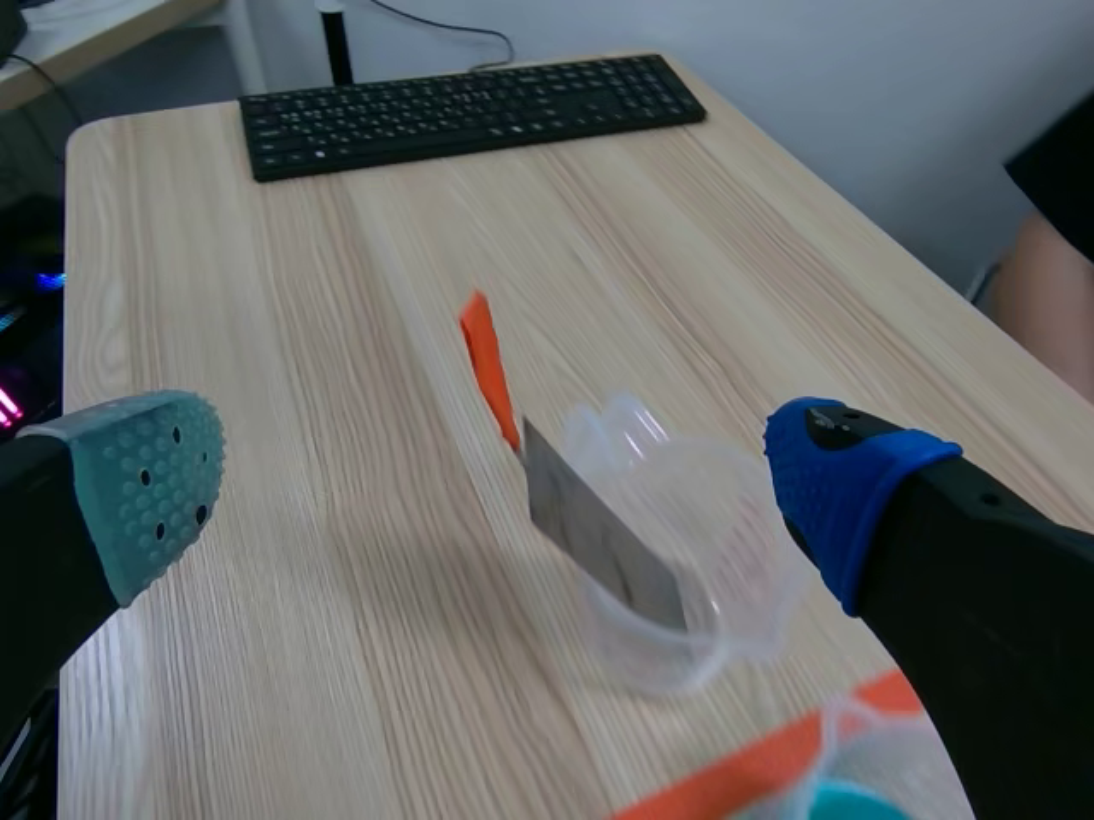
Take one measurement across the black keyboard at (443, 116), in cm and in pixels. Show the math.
Real size: about 42.0 cm
Endpoints: (247, 140), (685, 88)
Apparent size = sqrt((685 - 247)^2 + (140 - 88)^2) = 441 px
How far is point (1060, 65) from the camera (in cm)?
66.0
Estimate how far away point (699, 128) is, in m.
0.65
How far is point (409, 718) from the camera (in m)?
0.29
